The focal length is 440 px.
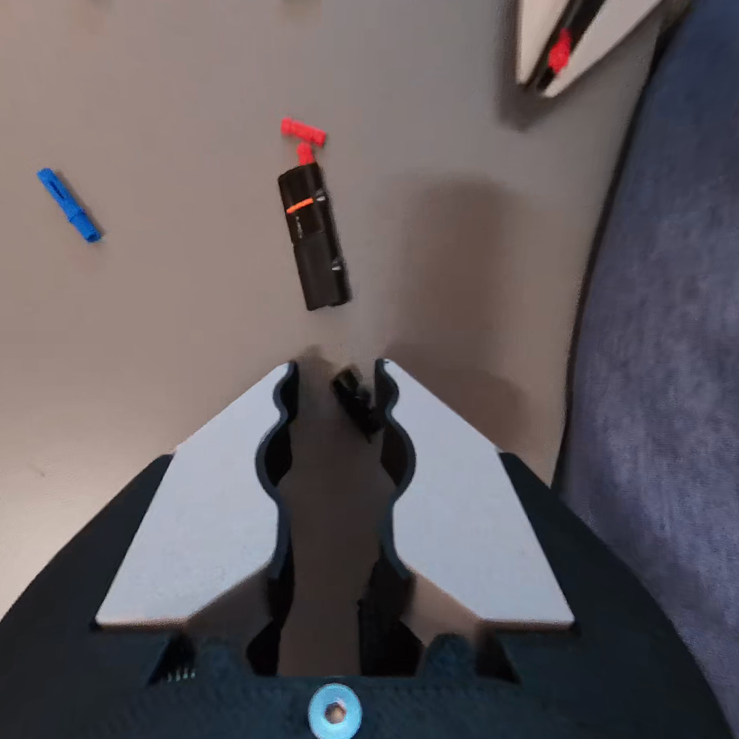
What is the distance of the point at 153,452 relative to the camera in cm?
13.9

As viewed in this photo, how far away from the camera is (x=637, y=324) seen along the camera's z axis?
0.160 m

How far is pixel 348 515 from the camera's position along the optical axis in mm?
154

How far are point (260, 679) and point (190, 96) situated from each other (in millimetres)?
174

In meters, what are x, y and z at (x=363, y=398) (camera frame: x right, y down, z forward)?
(-0.003, 0.012, 0.157)

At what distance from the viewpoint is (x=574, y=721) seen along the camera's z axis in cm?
4.7

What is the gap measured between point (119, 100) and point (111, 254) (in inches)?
2.01

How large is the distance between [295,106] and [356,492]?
0.140 meters

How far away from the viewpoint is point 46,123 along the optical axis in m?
0.141

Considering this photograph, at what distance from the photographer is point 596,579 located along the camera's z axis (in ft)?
0.222

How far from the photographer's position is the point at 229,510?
2.98 inches

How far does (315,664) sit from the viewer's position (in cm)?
14.5

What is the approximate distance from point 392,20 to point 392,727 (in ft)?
0.701

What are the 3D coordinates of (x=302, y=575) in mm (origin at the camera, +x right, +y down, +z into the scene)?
(-25, 75, 147)

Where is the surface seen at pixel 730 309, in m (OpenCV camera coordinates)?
(0.104, -0.016, 0.137)

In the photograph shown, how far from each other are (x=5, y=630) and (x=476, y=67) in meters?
0.220

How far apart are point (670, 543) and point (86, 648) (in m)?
0.155

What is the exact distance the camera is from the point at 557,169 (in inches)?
7.52
